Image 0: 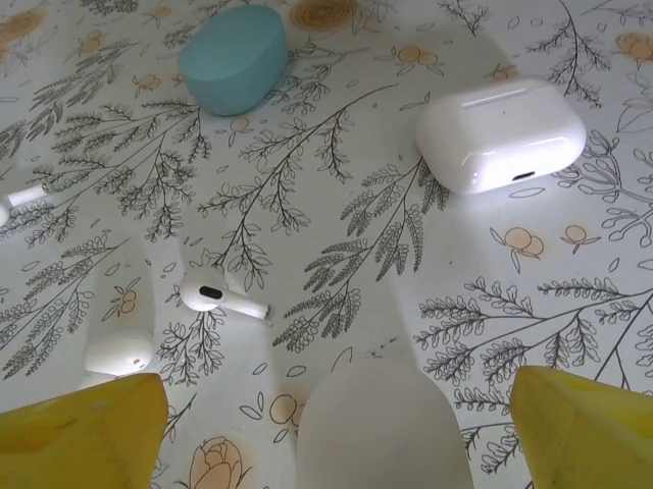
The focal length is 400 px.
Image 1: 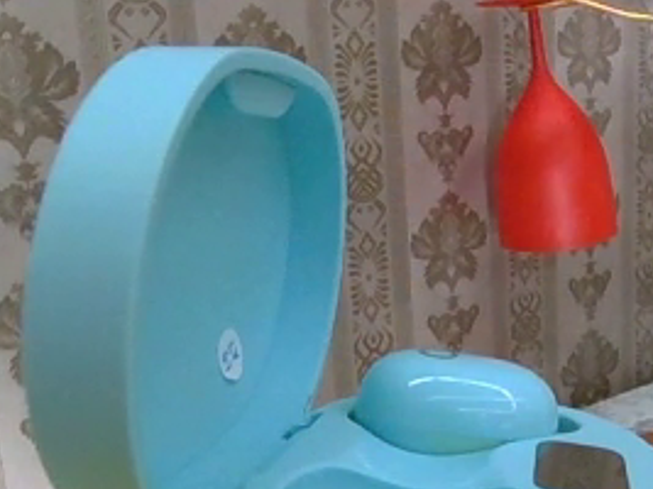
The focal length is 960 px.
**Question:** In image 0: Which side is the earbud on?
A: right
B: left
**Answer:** B

